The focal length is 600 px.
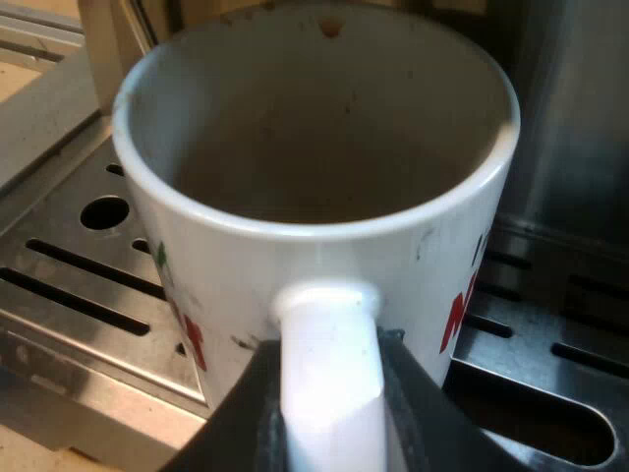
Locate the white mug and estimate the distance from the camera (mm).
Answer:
[295,265], 105 mm

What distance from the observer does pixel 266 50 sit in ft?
0.533

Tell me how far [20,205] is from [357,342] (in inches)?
8.24

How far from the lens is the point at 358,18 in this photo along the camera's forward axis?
6.06 inches

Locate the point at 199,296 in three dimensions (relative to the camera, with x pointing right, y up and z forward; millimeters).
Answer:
(-25, -10, 120)

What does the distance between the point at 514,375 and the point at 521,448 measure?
0.023m

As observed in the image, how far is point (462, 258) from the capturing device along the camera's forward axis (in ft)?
0.407

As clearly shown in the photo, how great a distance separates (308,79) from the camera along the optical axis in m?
0.171

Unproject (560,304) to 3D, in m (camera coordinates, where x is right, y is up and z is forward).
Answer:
(0.079, -0.019, 0.201)

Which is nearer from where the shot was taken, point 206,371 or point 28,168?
point 206,371

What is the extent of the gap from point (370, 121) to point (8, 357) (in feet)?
0.455

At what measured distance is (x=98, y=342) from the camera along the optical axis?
0.200m

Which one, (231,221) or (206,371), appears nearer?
(231,221)

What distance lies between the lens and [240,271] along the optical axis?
0.355ft

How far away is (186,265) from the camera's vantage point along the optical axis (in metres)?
0.115

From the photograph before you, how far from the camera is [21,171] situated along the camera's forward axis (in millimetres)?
272

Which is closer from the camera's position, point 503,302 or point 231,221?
point 231,221

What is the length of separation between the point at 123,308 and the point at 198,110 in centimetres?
8.5
